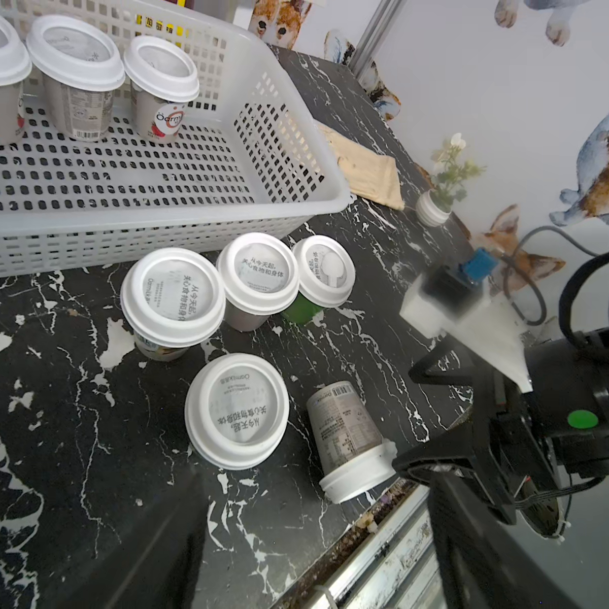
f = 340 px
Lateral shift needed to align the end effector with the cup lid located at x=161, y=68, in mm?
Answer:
164 millimetres left.
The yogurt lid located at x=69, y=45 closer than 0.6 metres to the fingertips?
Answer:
Yes.
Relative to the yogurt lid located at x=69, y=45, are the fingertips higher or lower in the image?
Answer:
Lower.
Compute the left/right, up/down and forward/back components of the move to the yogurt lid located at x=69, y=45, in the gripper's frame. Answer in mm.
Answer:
225 millimetres left / 139 millimetres up / 305 millimetres forward.
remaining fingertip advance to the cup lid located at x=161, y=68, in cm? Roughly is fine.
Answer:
35 centimetres.
